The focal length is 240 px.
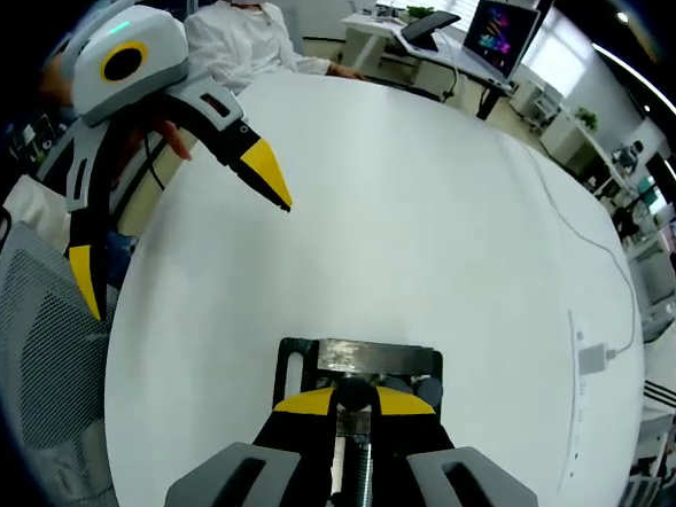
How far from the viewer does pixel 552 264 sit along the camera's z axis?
0.883ft

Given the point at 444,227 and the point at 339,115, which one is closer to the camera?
the point at 444,227

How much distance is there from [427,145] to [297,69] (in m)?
0.752

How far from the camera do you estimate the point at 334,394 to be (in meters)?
0.095

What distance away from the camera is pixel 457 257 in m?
0.242

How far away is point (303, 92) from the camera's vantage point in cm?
37.0

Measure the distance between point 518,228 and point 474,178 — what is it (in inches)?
3.95

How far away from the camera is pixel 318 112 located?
1.101ft

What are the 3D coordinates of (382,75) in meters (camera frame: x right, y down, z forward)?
(0.485, -2.095, 2.243)

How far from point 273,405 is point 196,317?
9.8cm

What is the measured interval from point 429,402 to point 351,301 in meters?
0.109

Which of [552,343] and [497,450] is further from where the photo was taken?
[552,343]

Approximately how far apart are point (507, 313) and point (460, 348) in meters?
0.082

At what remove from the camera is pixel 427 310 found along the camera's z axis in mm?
210

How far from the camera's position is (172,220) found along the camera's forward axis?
0.219 meters

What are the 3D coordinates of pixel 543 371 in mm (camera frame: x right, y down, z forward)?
(250, 137, 190)

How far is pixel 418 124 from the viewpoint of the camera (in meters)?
0.363

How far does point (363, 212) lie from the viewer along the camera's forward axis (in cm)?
25.0

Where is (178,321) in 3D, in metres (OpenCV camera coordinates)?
(-0.141, 0.056, 0.174)

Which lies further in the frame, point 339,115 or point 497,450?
point 339,115

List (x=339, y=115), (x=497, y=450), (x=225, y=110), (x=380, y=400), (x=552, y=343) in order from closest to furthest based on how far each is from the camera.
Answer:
1. (x=380, y=400)
2. (x=225, y=110)
3. (x=497, y=450)
4. (x=552, y=343)
5. (x=339, y=115)

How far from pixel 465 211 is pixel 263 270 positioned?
24.7 centimetres

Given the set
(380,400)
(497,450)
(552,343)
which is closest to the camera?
(380,400)
